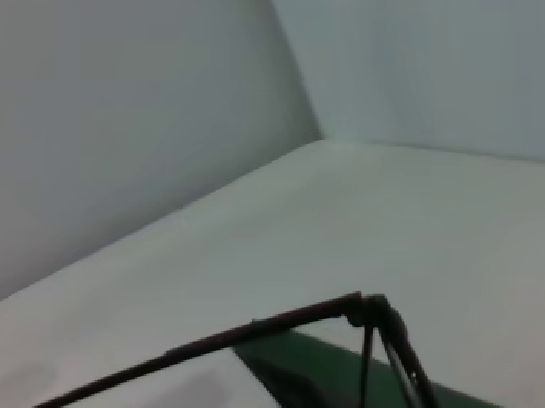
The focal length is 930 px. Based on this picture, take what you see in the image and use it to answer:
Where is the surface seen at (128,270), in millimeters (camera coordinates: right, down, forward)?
(-121, 56, 787)

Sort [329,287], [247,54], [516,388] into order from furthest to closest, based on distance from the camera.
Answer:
1. [247,54]
2. [329,287]
3. [516,388]

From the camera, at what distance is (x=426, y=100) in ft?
2.484

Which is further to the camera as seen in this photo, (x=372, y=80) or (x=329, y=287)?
(x=372, y=80)

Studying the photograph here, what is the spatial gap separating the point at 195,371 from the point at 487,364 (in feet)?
0.607

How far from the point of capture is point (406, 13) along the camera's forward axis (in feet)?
2.346

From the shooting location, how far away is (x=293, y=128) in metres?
0.942

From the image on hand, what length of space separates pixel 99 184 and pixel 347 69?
0.813ft

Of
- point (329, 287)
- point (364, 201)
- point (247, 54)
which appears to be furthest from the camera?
point (247, 54)

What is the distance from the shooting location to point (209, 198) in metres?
0.893

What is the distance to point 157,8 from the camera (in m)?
0.840

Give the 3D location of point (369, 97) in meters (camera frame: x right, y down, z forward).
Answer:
(0.087, -0.096, 0.833)

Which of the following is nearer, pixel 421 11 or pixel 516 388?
pixel 516 388

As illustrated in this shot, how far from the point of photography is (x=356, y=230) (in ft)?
2.285

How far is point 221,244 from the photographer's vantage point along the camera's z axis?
76.7 centimetres

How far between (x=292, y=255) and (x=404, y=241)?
0.297 feet

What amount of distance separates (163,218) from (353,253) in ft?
0.905

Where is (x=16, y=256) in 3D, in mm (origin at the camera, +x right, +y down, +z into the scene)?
(-220, 45, 808)

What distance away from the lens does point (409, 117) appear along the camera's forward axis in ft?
2.606

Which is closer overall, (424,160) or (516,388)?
(516,388)

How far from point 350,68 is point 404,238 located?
0.232 meters

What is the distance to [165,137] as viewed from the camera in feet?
2.841

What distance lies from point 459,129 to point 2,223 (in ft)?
1.281
